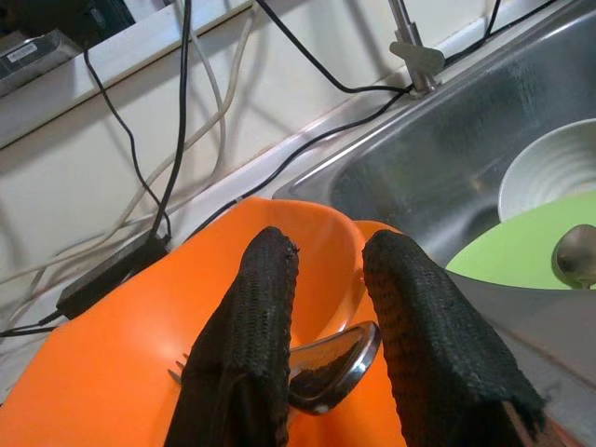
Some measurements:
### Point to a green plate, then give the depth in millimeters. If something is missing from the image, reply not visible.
(516, 269), 362 mm

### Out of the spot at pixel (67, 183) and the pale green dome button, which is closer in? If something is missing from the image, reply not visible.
not visible

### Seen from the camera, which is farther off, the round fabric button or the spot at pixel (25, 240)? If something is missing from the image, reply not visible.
not visible

